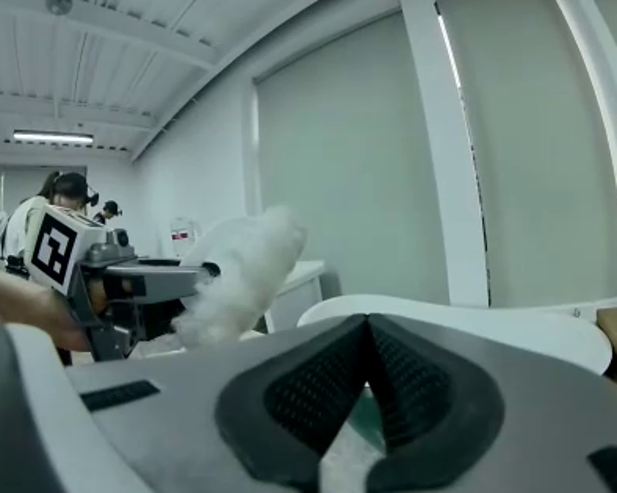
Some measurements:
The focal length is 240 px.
1. Work out how far point <558, 97> is from the camera's viewpoint.
A. 106.6 cm
B. 33.5 cm
C. 59.7 cm
C.
2. Measure point <558, 97> to point <412, 298>, straight line.
A. 46.2 cm
B. 141.9 cm
C. 81.0 cm
D. 248.6 cm
B.
3. Estimate depth: point <428, 99>.
A. 95.1 cm
B. 56.1 cm
A.
4. Estimate the distance that separates point <241, 97> and point <514, 69>.
A. 207.0 cm
B. 428.8 cm
C. 888.2 cm
A.
5. What depth would a depth sensor at the camera report for point <476, 39>?
A. 36.7 cm
B. 77.1 cm
B.
6. Say the depth of point <514, 69>.
A. 151.5 cm
B. 711.2 cm
C. 328.2 cm
D. 69.9 cm
D.
7. Could you estimate how far point <241, 97> is from the camera?
A. 389.1 cm
B. 185.2 cm
C. 88.2 cm
B.
8. Find the distance between point <205, 146> and the camera.
A. 108.3 cm
B. 231.0 cm
B.
